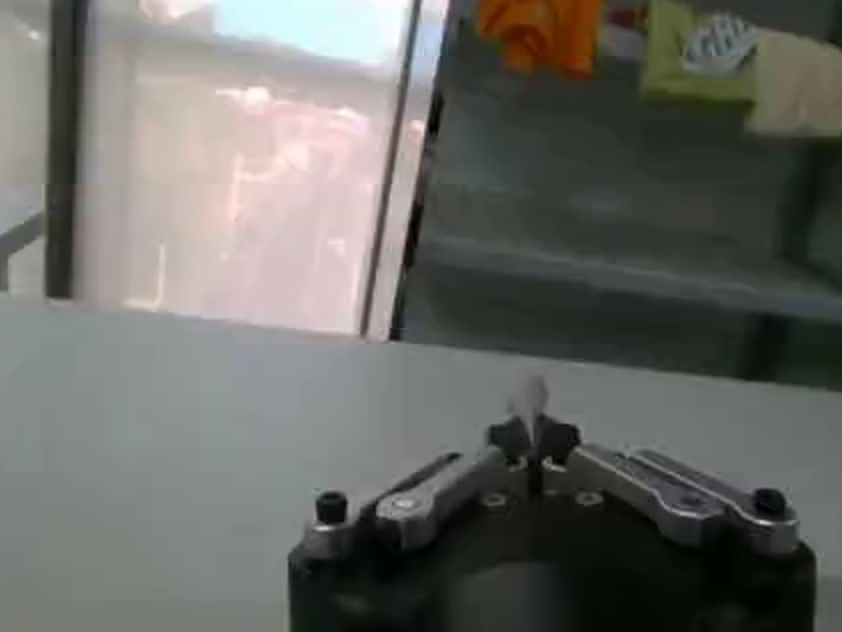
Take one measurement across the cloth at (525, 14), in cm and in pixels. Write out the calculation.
Real size ≈ 18.0 cm
Edge pixels: (478, 7), (599, 25)
Size in pixels = √((599 − 478)² + (25 − 7)²) = 122 px
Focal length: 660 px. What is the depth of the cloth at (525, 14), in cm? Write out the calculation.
Depth = focal length × real size ÷ size in pixels = 660 × 18.0 ÷ 122 = 97.4 cm
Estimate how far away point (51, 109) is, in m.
1.412
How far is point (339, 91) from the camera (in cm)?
149.0
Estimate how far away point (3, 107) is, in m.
1.415
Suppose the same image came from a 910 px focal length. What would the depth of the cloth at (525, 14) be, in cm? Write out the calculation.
Depth = focal length × real size ÷ size in pixels = 910 × 18.0 ÷ 122 = 134.3 cm
